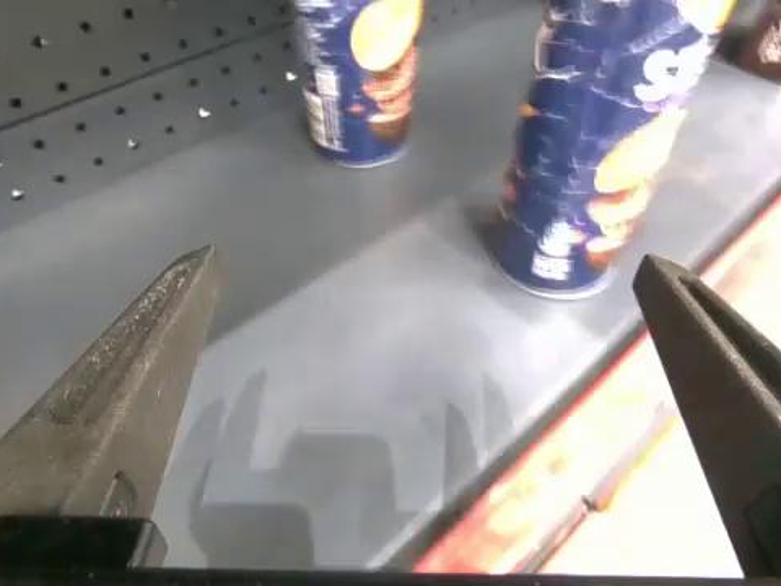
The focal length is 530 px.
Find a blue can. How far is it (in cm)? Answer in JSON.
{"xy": [358, 33], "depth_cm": 28.6}
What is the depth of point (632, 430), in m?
0.25
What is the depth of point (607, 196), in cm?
23.7
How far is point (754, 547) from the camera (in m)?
0.08
